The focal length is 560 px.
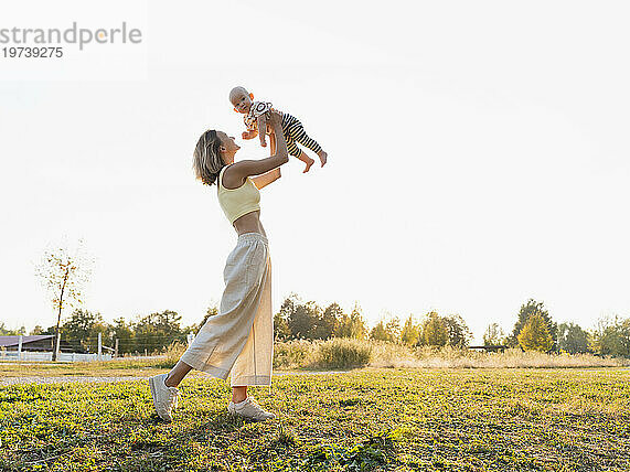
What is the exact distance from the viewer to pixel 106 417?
3.74 metres

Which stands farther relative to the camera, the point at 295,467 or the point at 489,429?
the point at 489,429

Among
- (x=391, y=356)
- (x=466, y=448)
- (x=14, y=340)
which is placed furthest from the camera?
(x=14, y=340)

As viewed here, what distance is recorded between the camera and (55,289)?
77.5ft

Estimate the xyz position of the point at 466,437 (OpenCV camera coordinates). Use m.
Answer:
(0.94, 1.25, 3.48)

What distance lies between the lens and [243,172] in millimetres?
3783

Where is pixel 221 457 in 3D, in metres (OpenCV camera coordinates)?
(-0.48, 1.13, 2.83)

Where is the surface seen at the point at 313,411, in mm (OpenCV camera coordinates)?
(-9, 1329, 4211)

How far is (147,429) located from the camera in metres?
3.34

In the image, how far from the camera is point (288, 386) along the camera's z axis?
6.14 meters

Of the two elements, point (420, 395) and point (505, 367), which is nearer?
point (420, 395)

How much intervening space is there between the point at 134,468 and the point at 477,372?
10163 millimetres

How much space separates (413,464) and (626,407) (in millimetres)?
3351

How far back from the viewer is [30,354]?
80.3 ft

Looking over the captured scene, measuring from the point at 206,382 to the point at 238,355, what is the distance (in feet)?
11.0

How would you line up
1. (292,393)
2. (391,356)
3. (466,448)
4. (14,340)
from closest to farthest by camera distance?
(466,448) → (292,393) → (391,356) → (14,340)

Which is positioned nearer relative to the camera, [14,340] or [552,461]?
[552,461]

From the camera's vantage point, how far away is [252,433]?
333cm

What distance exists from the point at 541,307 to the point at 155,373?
132 ft

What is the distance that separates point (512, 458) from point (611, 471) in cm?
48

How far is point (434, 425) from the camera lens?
12.5ft

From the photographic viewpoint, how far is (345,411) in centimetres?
427

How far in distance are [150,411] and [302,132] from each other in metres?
2.33
